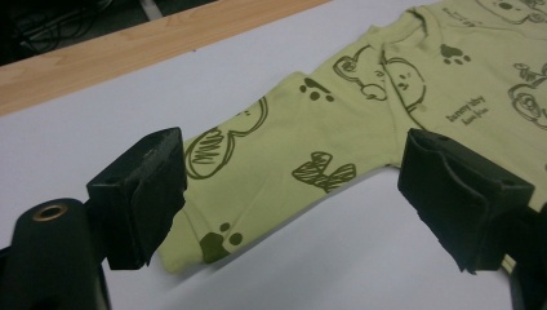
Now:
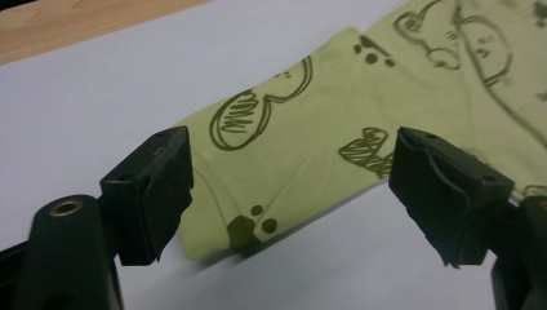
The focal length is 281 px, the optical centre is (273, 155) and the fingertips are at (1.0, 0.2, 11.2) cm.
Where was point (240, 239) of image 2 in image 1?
[211, 252]
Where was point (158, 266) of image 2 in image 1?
[139, 283]
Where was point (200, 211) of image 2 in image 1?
[176, 231]
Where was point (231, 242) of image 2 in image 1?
[204, 255]
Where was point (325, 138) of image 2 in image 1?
[281, 163]
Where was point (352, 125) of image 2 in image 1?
[302, 151]
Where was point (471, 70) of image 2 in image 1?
[396, 100]
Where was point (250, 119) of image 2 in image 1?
[217, 152]
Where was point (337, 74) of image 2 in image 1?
[288, 110]
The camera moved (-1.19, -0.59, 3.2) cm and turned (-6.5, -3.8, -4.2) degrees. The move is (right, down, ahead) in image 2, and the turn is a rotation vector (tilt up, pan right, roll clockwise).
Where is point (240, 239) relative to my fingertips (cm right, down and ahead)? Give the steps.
In image 1: (211, 252)
Lens distortion: small
Without the rotation = (211, 252) rotated by (6.5, 3.8, 4.2) degrees = (226, 213)
Parallax in y = 213 − 239 = -26 px
Pixels from centre = 213 − 155 = 58 px
Depth = (focal length × move down − pixels from centre × move ahead) ÷ parallax = (281 × (-0.59) − 58 × 3.2) ÷ (-26) = (-165.79 − 185.6) ÷ (-26) = -351.39 ÷ (-26) = 13.5 cm
Right of the camera = (x − centre x) × depth ÷ focal length = (240 − 273) × 13.5 ÷ 281 = -1.6 cm
Down from the camera = (y − centre y) × depth ÷ focal length = (239 − 155) × 13.5 ÷ 281 = 4.0 cm
Offset = (right, down, depth) − fingertips = (-1.6, 4.0, 13.5) − (1.0, 0.2, 11.2) = (-2.6, 3.8, 2.3) cm
Between the fingers? no
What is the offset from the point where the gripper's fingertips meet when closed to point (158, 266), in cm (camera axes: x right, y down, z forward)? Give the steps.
In image 1: (139, 283)
Lens distortion: small
Without the rotation = (139, 283) rotated by (6.5, 3.8, 4.2) degrees = (159, 235)
Parallax in y = 235 − 266 = -31 px
Pixels from centre = 235 − 155 = 80 px
Depth = (focal length × move down − pixels from centre × move ahead) ÷ parallax = (281 × (-0.59) − 80 × 3.2) ÷ (-31) = (-165.79 − 256) ÷ (-31) = -421.79 ÷ (-31) = 13.6 cm
Right of the camera = (x − centre x) × depth ÷ focal length = (158 − 273) × 13.6 ÷ 281 = -5.6 cm
Down from the camera = (y − centre y) × depth ÷ focal length = (266 − 155) × 13.6 ÷ 281 = 5.4 cm
Offset = (right, down, depth) − fingertips = (-5.6, 5.4, 13.6) − (1.0, 0.2, 11.2) = (-6.6, 5.2, 2.4) cm
Between the fingers? no
